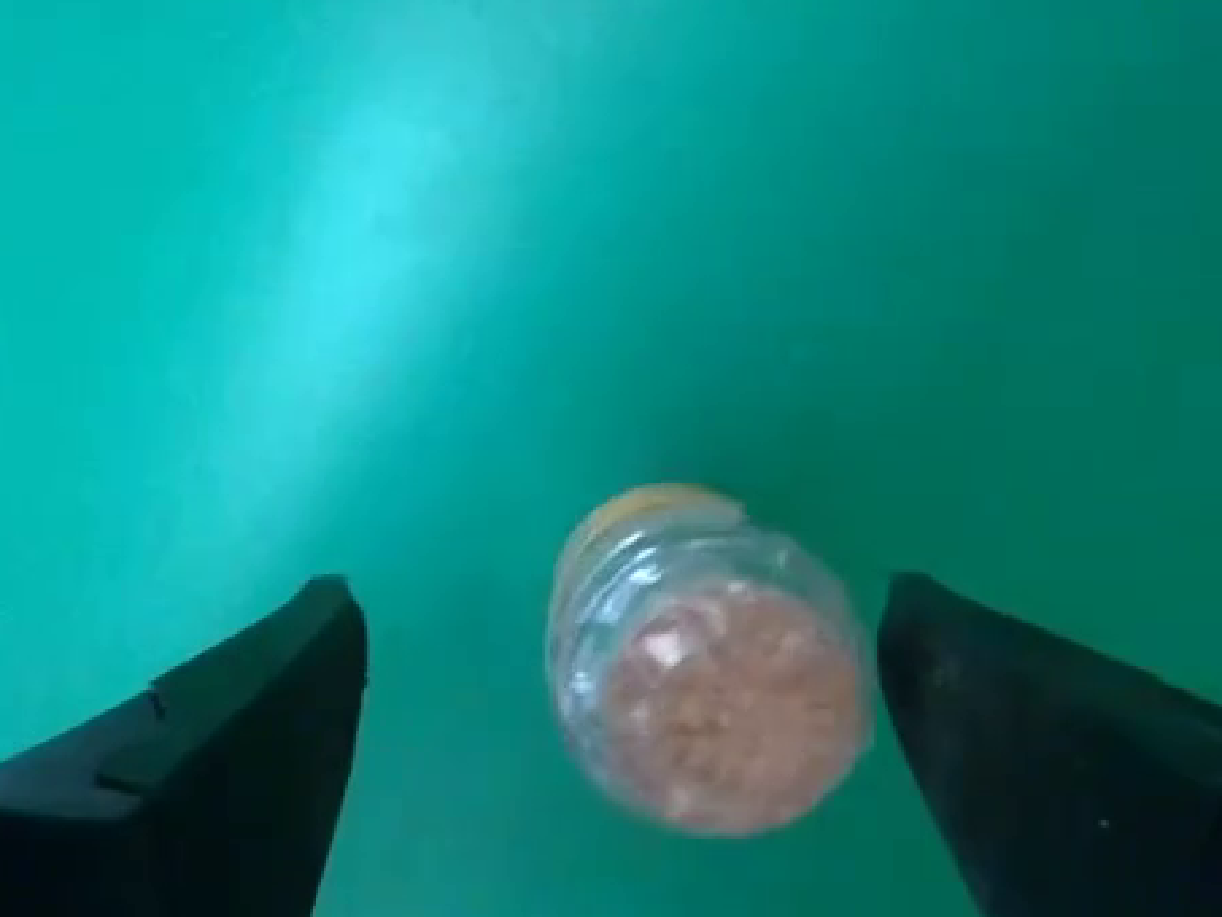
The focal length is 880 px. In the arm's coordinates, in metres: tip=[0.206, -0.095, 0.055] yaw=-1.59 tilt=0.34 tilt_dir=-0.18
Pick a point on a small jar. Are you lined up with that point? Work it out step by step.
Small jar: at (708, 675)
Where the gripper would land: (620, 622)
Offset right in the image ~ 0.008 m
Offset up in the image ~ -0.004 m
Image right, in the arm's axes = (cos(yaw), sin(yaw)) = (cos(-1.59), sin(-1.59)) = (-0.019, -1.000)
Image up, in the arm's axes = (-sin(yaw), cos(yaw)) = (1.000, -0.019)
Move = offset right * image right + offset up * image up = 0.008 * (-0.019, -1.000) + (-0.004) * (1.000, -0.019) = (-0.004, -0.008) m
Goal = tip + move = (0.206, -0.095) + (-0.004, -0.008) = (0.202, -0.103) m
Distance to move = sqrt((-0.004)**2 + (-0.008)**2) = 0.009 m
Lined up (within 0.02 m)? 0.009 < 0.02, so yes
